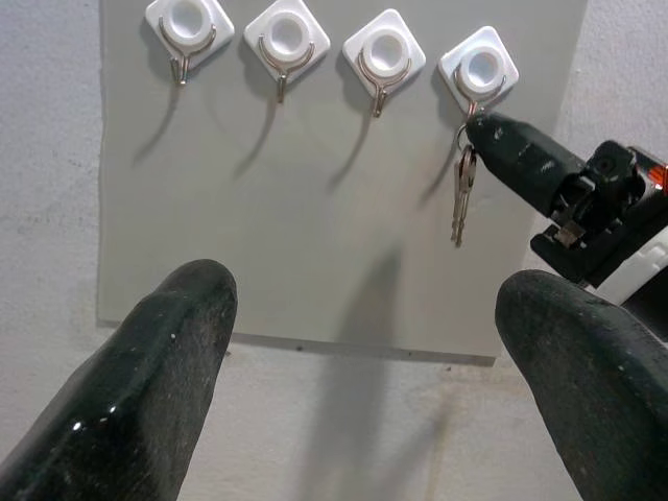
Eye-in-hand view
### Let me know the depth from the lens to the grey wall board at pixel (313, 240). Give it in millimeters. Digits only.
293

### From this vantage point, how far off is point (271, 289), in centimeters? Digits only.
29.9

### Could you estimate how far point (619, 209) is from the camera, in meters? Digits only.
0.172

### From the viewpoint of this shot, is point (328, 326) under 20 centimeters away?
no

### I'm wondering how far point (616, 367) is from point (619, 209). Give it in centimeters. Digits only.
13.5

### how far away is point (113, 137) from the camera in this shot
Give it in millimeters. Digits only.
269

